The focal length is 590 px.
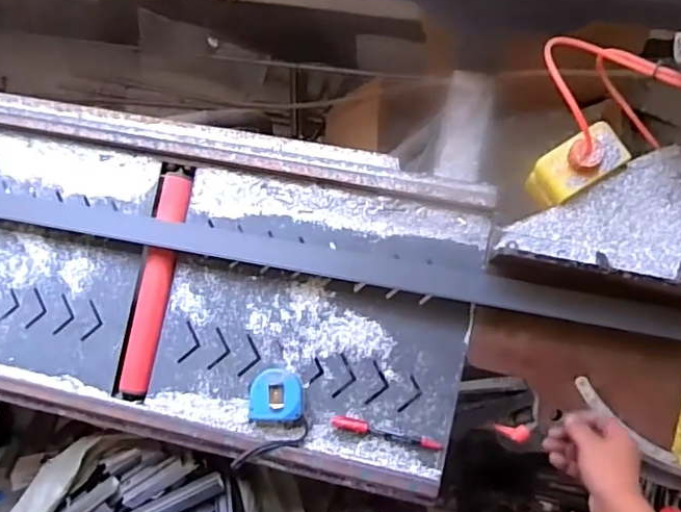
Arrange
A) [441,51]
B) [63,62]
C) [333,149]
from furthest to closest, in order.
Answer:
[63,62], [441,51], [333,149]

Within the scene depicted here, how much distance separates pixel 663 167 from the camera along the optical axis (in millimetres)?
729

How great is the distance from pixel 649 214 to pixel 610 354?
0.573 feet

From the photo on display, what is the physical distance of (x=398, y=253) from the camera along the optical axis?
763 millimetres

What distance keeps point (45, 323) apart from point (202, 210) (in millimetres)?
275

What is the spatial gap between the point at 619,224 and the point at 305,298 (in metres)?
0.401

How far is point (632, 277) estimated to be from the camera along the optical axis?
64.1cm

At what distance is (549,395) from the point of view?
2.348 feet

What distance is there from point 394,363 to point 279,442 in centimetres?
18.0

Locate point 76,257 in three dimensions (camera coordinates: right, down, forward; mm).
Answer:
(-369, 5, 828)

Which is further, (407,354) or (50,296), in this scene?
(50,296)

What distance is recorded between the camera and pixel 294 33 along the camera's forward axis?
1453mm

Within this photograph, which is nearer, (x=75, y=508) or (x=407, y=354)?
(x=407, y=354)

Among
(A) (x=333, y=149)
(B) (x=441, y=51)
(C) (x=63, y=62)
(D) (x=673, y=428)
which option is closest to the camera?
(D) (x=673, y=428)

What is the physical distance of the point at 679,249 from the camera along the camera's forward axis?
68.2cm

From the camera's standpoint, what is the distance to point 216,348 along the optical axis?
30.87 inches

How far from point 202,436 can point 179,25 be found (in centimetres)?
108.4

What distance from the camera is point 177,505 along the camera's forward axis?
841mm

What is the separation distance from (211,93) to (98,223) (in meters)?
0.853

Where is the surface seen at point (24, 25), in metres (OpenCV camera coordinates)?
(-0.794, -0.572, 1.539)

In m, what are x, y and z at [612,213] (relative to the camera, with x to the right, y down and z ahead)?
(0.335, -0.049, 0.728)

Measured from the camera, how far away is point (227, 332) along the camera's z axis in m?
0.783

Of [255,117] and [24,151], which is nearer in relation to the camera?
[24,151]
